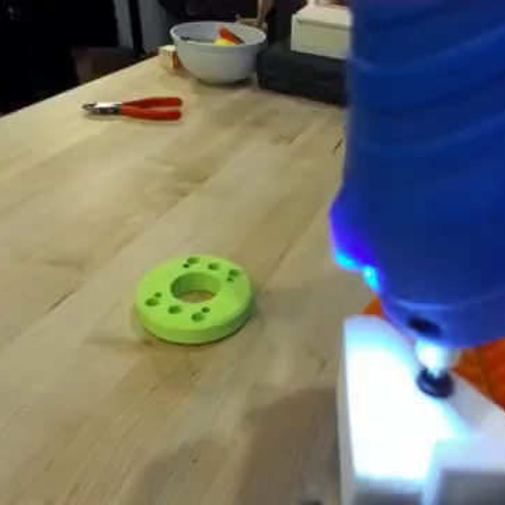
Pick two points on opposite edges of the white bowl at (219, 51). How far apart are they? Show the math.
True size ≈ 12.6 cm
Opposite edges: (177, 52), (258, 52)
Size in pixels = 258 - 177 = 81 px
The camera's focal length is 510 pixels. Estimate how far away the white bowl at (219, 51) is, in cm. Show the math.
Distance from the camera = focal length × true size / size in pixels = 510 × 12.6 / 81 = 79.3 cm
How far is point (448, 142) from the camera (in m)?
0.095
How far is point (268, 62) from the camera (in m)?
0.811
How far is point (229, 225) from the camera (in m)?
0.509
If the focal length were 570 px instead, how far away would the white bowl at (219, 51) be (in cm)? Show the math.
Distance from the camera = focal length × true size / size in pixels = 570 × 12.6 / 81 = 88.7 cm
